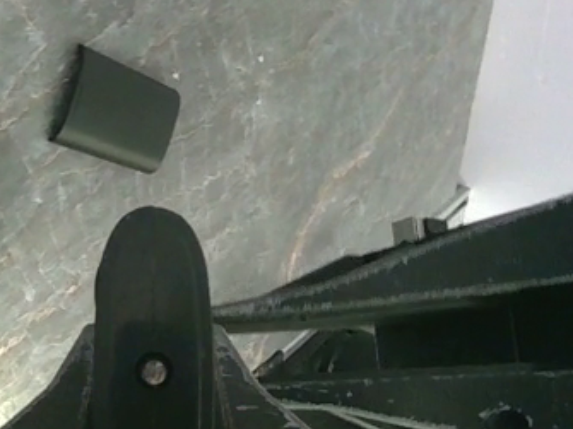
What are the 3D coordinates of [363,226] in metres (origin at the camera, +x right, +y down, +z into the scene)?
(0.058, 0.010, 0.604)

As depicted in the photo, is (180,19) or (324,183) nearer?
(180,19)

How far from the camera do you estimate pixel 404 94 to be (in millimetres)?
596

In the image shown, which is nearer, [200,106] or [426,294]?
[426,294]

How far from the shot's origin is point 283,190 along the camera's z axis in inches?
18.34

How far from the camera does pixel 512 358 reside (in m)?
0.202

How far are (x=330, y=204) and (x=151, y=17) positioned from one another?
9.89 inches

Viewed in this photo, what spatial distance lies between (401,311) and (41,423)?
0.110 metres

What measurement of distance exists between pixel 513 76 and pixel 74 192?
0.568 meters

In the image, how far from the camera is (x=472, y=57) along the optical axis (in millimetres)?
716

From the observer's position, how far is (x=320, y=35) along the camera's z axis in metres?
0.448

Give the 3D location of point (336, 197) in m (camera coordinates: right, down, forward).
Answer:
(0.033, -0.012, 0.541)

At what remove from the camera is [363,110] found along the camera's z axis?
1.755 feet

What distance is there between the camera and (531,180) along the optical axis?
2.613ft

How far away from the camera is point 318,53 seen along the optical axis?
453 mm

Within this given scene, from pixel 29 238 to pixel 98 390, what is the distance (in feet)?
0.691

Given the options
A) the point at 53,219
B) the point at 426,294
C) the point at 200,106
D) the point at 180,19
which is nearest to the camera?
the point at 426,294

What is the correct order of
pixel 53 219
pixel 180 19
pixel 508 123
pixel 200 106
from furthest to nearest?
pixel 508 123
pixel 200 106
pixel 180 19
pixel 53 219

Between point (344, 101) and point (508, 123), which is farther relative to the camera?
point (508, 123)

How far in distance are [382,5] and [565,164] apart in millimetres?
349

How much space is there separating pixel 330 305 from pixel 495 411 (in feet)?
0.145

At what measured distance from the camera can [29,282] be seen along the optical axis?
29.2cm

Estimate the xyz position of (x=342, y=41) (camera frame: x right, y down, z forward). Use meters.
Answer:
(0.033, -0.107, 0.475)
